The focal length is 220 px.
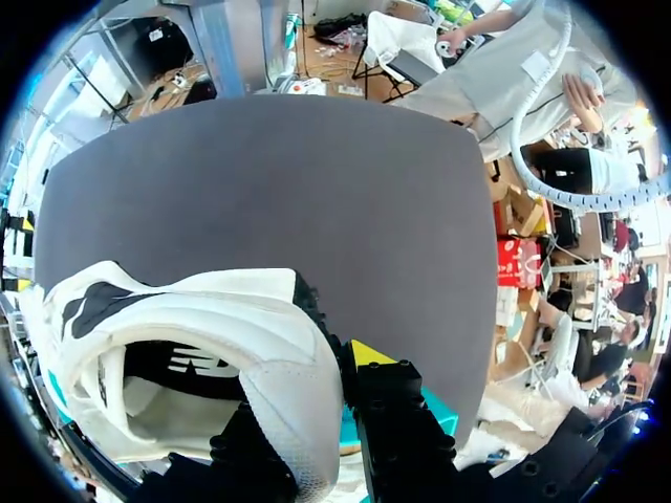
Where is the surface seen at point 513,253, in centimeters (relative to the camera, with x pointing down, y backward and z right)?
(-2.2, -102.5, 109.4)

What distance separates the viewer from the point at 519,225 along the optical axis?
1.112m

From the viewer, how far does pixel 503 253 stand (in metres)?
1.107

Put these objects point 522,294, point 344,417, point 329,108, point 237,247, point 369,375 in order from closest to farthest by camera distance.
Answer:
1. point 369,375
2. point 344,417
3. point 237,247
4. point 329,108
5. point 522,294

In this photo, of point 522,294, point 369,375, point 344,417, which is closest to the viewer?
point 369,375

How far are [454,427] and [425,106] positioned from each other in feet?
3.180

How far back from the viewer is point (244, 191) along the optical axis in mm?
375

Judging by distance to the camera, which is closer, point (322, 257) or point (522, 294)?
point (322, 257)

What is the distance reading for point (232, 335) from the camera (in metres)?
0.062

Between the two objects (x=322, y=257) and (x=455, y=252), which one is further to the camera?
(x=455, y=252)

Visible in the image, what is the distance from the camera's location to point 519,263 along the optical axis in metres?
0.968

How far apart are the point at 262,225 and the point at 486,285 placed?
1.694ft

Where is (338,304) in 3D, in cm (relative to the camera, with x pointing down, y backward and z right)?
(8.4, -38.5, 0.8)

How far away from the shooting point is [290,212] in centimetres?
38.5

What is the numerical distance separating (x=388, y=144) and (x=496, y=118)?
467mm

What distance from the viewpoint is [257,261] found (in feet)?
1.212

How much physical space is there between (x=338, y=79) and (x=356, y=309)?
1666mm

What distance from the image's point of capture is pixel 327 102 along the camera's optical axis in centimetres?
41.5

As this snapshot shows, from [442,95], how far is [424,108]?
0.107 meters

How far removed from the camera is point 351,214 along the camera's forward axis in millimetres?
401

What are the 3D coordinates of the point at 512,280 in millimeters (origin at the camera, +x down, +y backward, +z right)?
(143, -1020, 1084)

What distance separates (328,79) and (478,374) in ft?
6.112
